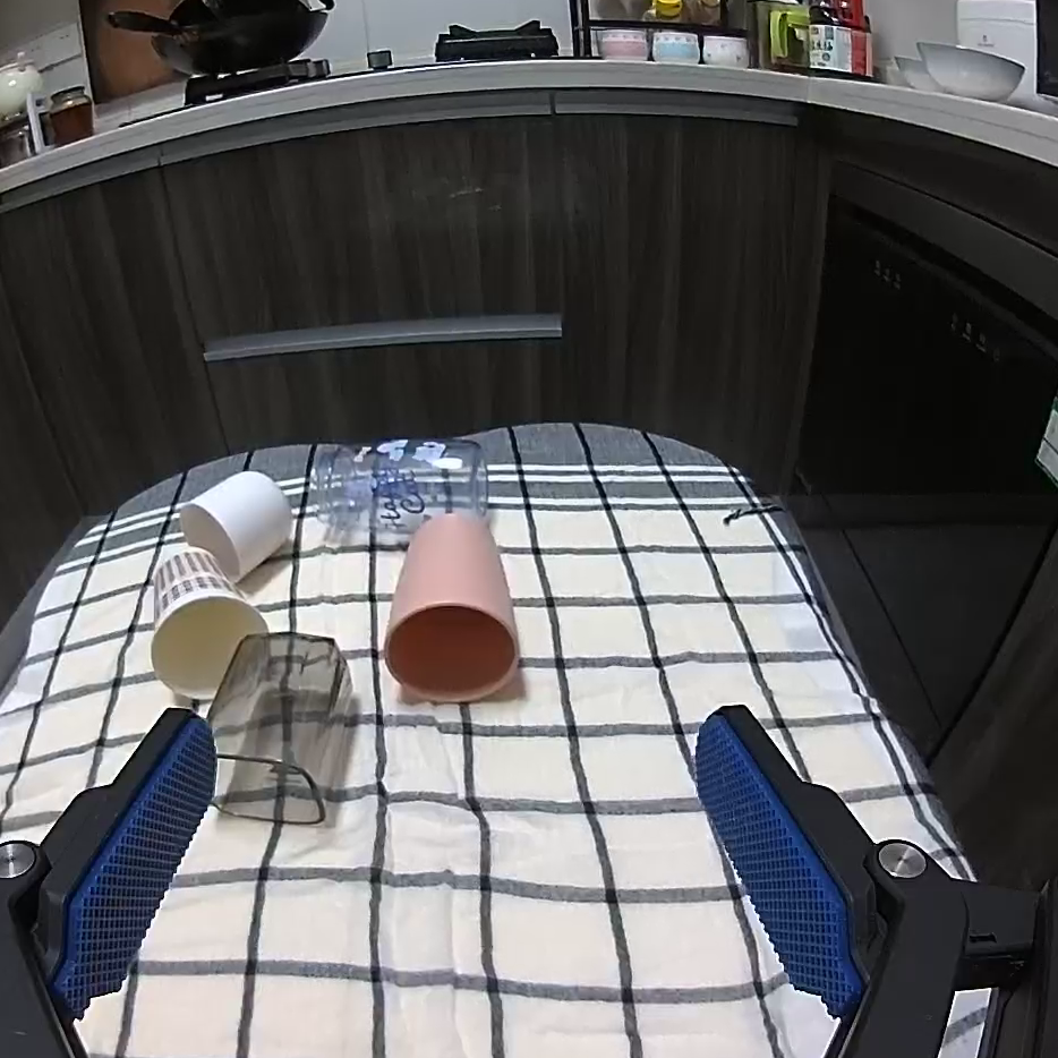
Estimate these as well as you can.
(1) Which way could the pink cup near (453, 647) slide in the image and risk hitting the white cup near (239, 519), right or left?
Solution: left
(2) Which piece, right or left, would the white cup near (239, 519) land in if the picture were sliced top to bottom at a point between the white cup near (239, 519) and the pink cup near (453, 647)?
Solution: left
